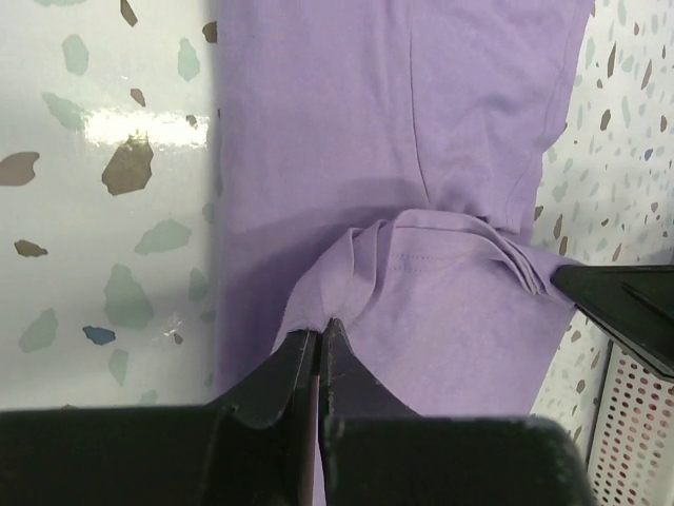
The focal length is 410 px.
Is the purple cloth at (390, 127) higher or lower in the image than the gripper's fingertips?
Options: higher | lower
higher

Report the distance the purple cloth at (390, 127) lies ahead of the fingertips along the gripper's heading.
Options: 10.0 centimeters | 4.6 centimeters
10.0 centimeters

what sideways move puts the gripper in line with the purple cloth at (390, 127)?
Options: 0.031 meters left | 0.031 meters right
0.031 meters right

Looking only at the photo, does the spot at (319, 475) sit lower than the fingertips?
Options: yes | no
yes

